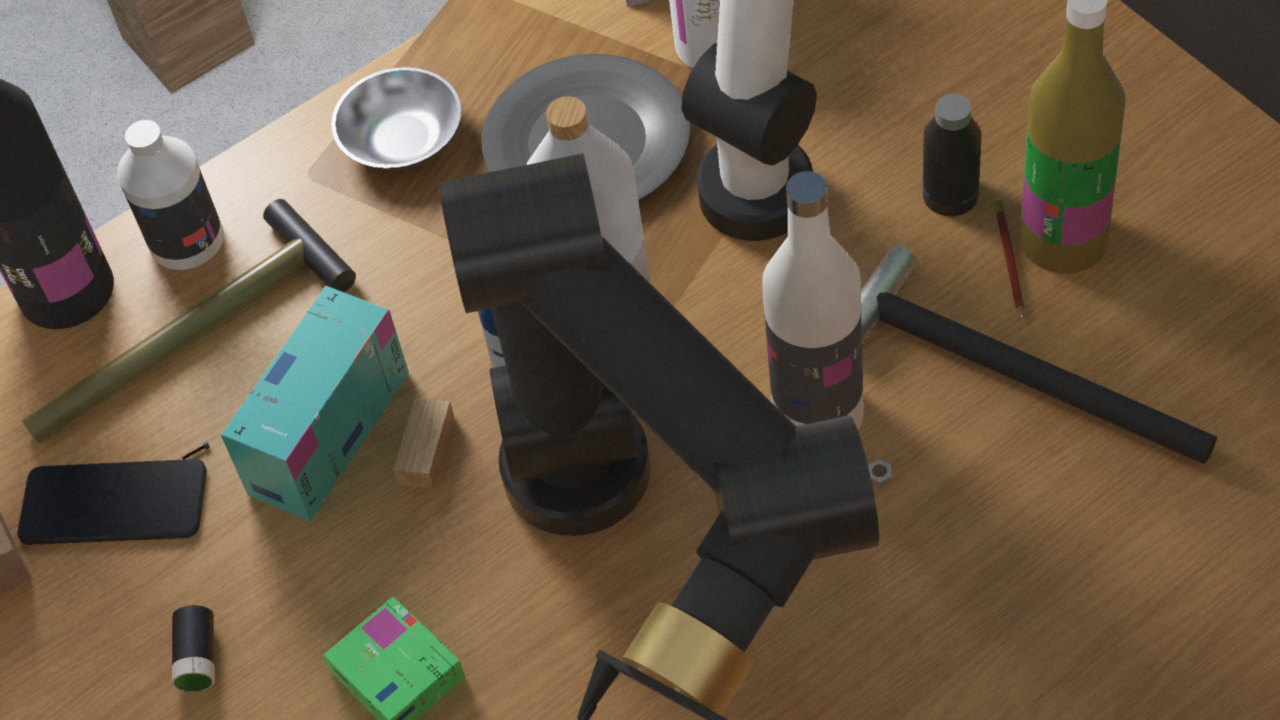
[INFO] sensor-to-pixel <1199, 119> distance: 2.1 meters
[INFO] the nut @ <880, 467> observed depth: 1.9 meters
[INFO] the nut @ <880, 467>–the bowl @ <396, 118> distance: 0.6 meters
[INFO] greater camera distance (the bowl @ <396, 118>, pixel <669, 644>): The bowl @ <396, 118>
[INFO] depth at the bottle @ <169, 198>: 2.0 meters
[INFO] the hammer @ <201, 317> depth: 2.0 meters
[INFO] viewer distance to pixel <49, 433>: 2.0 meters
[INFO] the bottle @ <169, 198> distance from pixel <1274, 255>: 1.0 meters
